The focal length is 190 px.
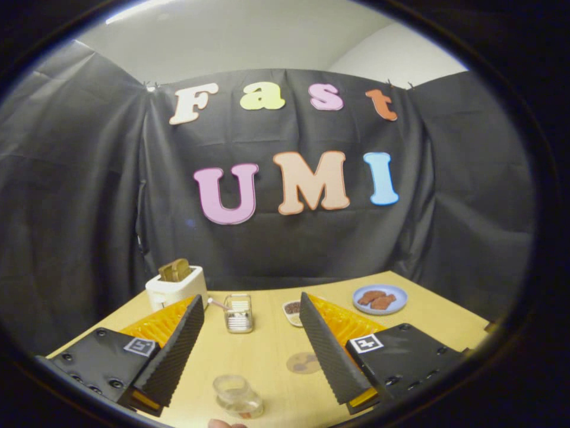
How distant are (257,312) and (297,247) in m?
0.39

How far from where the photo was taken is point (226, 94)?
0.82 meters

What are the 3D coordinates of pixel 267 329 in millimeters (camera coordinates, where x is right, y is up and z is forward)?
(-34, -338, 418)

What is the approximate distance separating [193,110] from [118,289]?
3.599 feet

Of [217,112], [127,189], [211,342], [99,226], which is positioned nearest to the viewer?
[211,342]

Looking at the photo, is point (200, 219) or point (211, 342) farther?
point (200, 219)

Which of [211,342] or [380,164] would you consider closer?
[211,342]

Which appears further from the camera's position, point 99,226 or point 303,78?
point 303,78

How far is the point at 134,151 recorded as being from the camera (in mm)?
724

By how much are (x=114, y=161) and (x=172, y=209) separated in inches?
16.69

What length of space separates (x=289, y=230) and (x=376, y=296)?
464 millimetres

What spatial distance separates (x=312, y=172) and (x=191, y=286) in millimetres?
701

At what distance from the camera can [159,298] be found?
1.260 feet

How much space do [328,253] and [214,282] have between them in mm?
535

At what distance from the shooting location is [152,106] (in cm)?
75.7

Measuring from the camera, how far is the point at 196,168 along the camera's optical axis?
793 millimetres

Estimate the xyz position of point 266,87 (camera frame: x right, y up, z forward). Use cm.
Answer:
(-6.8, 79.4, 84.3)

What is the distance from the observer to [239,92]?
2.715 feet

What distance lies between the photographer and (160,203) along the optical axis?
0.76m

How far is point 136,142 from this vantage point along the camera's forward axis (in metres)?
0.73

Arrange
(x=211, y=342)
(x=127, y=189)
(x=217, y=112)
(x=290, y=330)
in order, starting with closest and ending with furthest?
(x=211, y=342) → (x=290, y=330) → (x=127, y=189) → (x=217, y=112)

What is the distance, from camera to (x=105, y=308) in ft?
1.59

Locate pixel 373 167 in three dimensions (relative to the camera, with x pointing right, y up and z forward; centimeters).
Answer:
(44.9, 26.7, 88.6)
